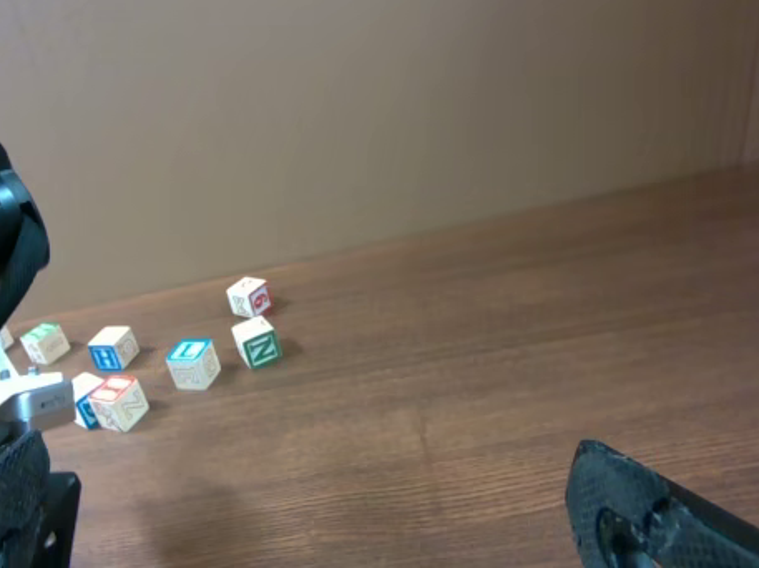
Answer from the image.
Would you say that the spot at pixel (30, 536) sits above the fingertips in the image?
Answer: no
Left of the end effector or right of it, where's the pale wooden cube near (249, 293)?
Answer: left
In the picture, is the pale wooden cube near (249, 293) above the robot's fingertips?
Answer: yes
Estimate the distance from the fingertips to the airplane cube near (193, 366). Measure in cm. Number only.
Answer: 35.6
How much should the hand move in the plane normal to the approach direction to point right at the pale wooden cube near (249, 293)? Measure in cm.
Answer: left: 6.0 and down: 16.9
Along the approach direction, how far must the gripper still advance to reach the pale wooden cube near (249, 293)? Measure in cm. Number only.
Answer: 39.5
